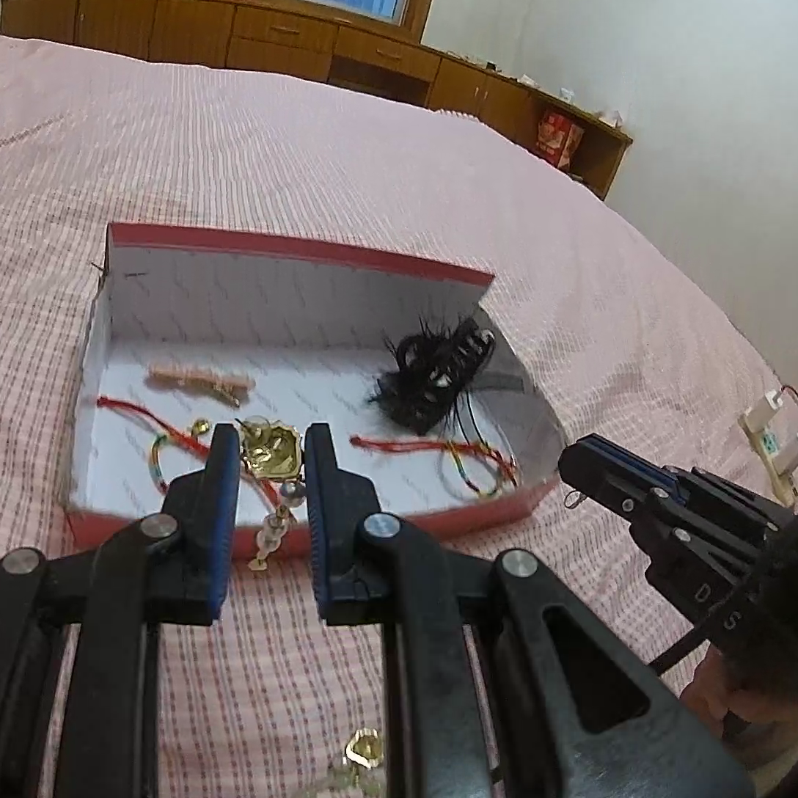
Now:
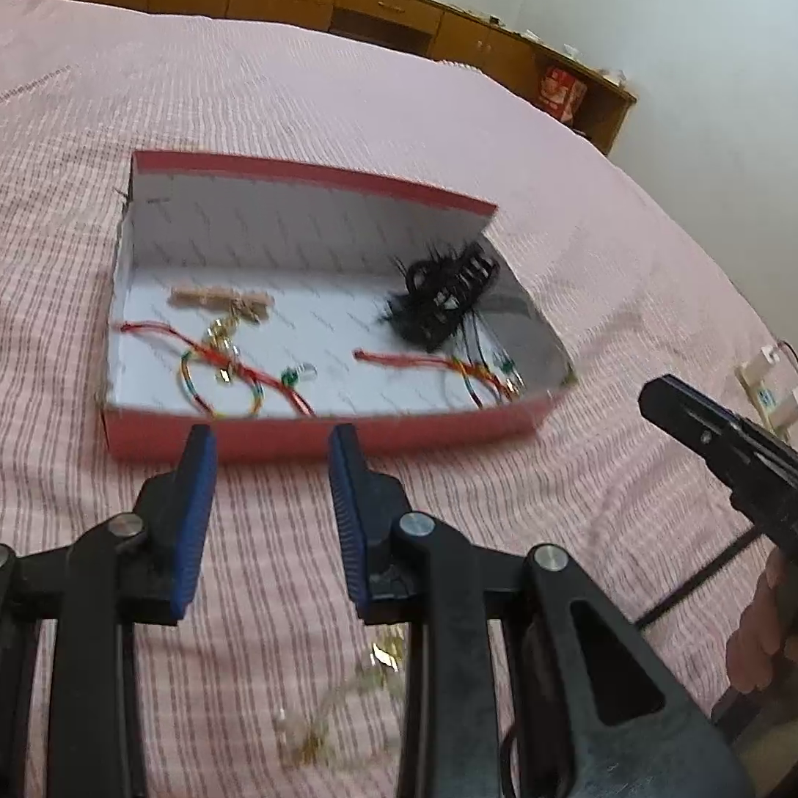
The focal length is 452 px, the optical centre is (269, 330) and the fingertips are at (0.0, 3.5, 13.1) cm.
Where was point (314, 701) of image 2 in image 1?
[284, 797]
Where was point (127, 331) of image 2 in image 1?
[103, 405]
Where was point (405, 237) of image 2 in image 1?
[396, 308]
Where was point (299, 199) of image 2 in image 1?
[284, 273]
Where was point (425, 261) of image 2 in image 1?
[417, 336]
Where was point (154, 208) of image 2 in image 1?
[131, 282]
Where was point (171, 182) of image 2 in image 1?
[148, 255]
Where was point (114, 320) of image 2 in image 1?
[88, 399]
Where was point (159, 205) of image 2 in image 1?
[137, 279]
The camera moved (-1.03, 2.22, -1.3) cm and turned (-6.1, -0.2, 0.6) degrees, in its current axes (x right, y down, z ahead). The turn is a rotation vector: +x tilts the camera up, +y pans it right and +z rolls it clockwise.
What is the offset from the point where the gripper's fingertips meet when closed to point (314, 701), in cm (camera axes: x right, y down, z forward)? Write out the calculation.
In image 1: (284, 797)
Lens distortion: too large to triangulate
Depth ~ 13.5 cm
Right of the camera ~ 1.8 cm
Down from the camera ~ 14.9 cm
Offset = (right, down, depth) - fingertips = (1.8, 14.9, 13.5) - (0.0, 3.5, 13.1) = (1.8, 11.4, 0.4) cm
Between the fingers? no
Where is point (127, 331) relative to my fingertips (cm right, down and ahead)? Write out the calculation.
In image 1: (103, 405)
Lens distortion: too large to triangulate
Depth ~ 26.3 cm
Right of the camera ~ -8.6 cm
Down from the camera ~ 0.0 cm
Offset = (right, down, depth) - fingertips = (-8.6, 0.0, 26.3) - (0.0, 3.5, 13.1) = (-8.6, -3.5, 13.2) cm
Between the fingers? no
